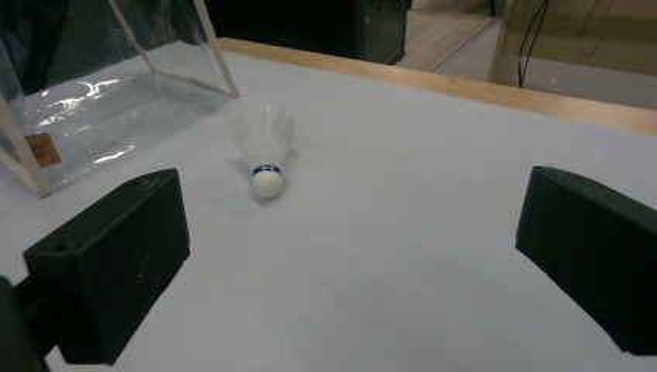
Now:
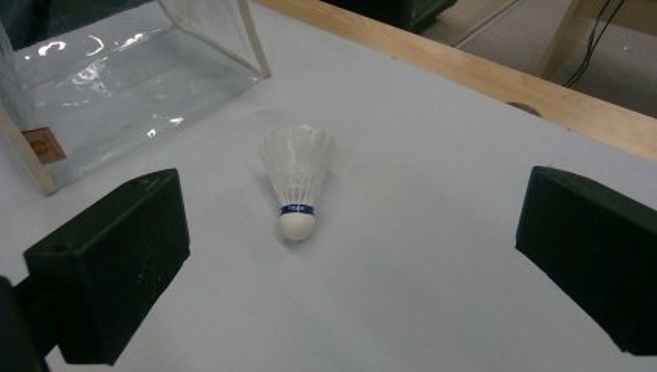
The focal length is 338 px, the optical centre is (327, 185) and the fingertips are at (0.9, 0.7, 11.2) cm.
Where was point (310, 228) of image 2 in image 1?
[279, 185]
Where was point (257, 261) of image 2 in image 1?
[235, 217]
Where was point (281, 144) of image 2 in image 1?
[247, 122]
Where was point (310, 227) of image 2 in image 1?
[279, 183]
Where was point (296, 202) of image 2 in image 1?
[264, 163]
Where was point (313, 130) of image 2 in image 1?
[273, 109]
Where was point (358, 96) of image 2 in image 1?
[314, 101]
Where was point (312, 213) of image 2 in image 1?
[279, 172]
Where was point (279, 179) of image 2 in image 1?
[248, 149]
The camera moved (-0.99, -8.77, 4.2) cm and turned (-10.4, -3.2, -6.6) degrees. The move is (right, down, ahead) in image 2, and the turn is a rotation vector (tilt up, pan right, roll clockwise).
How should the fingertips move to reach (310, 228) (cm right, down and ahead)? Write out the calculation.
In image 1: (279, 185)
Lens distortion: small
With the camera's turn undone = (279, 185) rotated by (10.4, 3.2, 6.6) degrees = (301, 119)
Parallax in y = 119 − 228 = -109 px
Pixels from centre = 119 − 185 = -66 px
Depth = (focal length × move down − pixels from centre × move ahead) ÷ parallax = (338 × (-8.77) − (-66) × 4.2) ÷ (-109) = (-2964.26 − (-277.2)) ÷ (-109) = -2687.06 ÷ (-109) = 24.7 cm
Right of the camera = (x − centre x) × depth ÷ focal length = (310 − 327) × 24.7 ÷ 338 = -1.2 cm
Down from the camera = (y − centre y) × depth ÷ focal length = (228 − 185) × 24.7 ÷ 338 = 3.1 cm
From the fingertips = (right, down, depth) − fingertips = (-1.2, 3.1, 24.7) − (0.9, 0.7, 11.2) = (-2.1, 2.4, 13.5) cm
Would the fingertips close on that exact spot? no
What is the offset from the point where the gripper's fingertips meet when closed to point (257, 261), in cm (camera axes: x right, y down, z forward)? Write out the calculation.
In image 1: (235, 217)
Lens distortion: small
With the camera's turn undone = (235, 217) rotated by (10.4, 3.2, 6.6) degrees = (255, 146)
Parallax in y = 146 − 261 = -115 px
Pixels from centre = 146 − 185 = -39 px
Depth = (focal length × move down − pixels from centre × move ahead) ÷ parallax = (338 × (-8.77) − (-39) × 4.2) ÷ (-115) = (-2964.26 − (-163.8)) ÷ (-115) = -2800.46 ÷ (-115) = 24.4 cm
Right of the camera = (x − centre x) × depth ÷ focal length = (257 − 327) × 24.4 ÷ 338 = -5.1 cm
Down from the camera = (y − centre y) × depth ÷ focal length = (261 − 185) × 24.4 ÷ 338 = 5.5 cm
From the fingertips = (right, down, depth) − fingertips = (-5.1, 5.5, 24.4) − (0.9, 0.7, 11.2) = (-6.0, 4.8, 13.2) cm
Would the fingertips close on that exact spot? no
